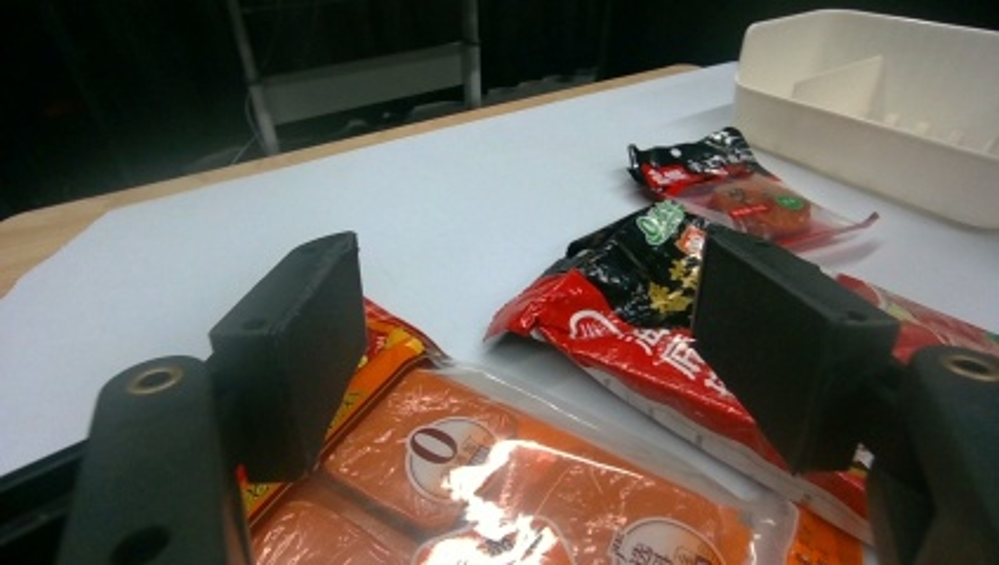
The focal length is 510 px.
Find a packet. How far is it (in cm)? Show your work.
Location: (705, 173)
Edge pixels: (655, 147), (859, 228)
Size in the image = √((859 - 655)² + (228 - 147)²) = 219 px
Actual size ≈ 15.3 cm
Depth = focal length · actual size / size in the image = 510 · 15.3 / 219 = 35.6 cm
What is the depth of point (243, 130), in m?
2.039
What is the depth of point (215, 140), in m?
1.977
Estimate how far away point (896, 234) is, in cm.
34.2
